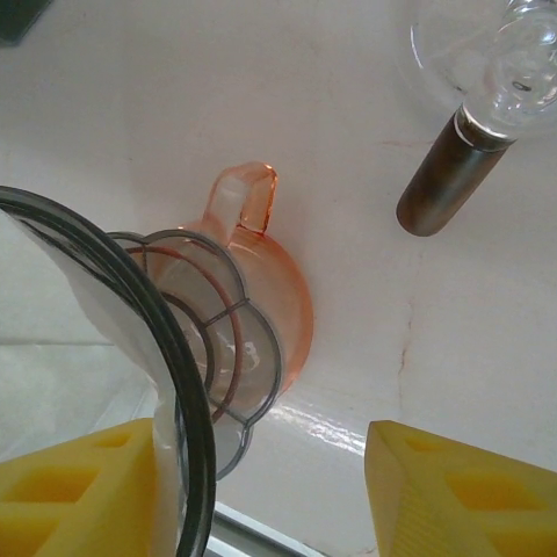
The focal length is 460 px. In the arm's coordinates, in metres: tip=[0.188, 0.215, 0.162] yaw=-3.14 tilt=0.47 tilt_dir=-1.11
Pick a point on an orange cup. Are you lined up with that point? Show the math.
Orange cup: pixel (281, 279)
Where the gripper would land: (330, 329)
Gap right in the image ≈ -0.025 m
Gap up in the image ≈ 0.027 m
Image right, in the arm's axes = (cos(yaw), sin(yaw)) = (cos(-3.14), sin(-3.14)) = (-1.000, -0.002)
Image up, in the arm's axes = (-sin(yaw), cos(yaw)) = (0.002, -1.000)
Move = gap right × image right + gap up × image up = -0.025 × (-1.000, -0.002) + 0.027 × (0.002, -1.000) = (0.025, -0.027) m
Goal = tip + move = (0.188, 0.215) + (0.025, -0.027) = (0.213, 0.188) m
Length of the move = √(0.025² + (-0.027)²) = 0.037 m
Lined up (within 0.02 m)? 0.037 ≥ 0.02, so no
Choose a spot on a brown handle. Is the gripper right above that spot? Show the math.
Brown handle: pixel (450, 174)
Where the gripper would land: (330, 329)
Gap right in the image ≈ 0.047 m
Gap up in the image ≈ 0.067 m
Image right, in the arm's axes = (cos(yaw), sin(yaw)) = (cos(-3.14), sin(-3.14)) = (-1.000, -0.002)
Image up, in the arm's axes = (-sin(yaw), cos(yaw)) = (0.002, -1.000)
Move = gap right × image right + gap up × image up = 0.047 × (-1.000, -0.002) + 0.067 × (0.002, -1.000) = (-0.047, -0.067) m
Goal = tip + move = (0.188, 0.215) + (-0.047, -0.067) = (0.141, 0.148) m
Length of the move = √((-0.047)² + (-0.067)²) = 0.082 m
Lined up (within 0.02 m)? 0.082 ≥ 0.02, so no
